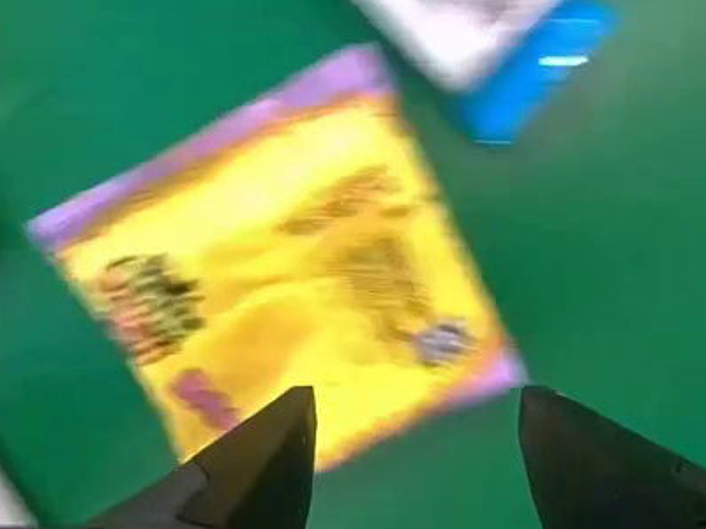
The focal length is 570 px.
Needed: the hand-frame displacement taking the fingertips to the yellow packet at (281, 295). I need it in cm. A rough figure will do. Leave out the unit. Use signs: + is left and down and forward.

+3, -2, +2

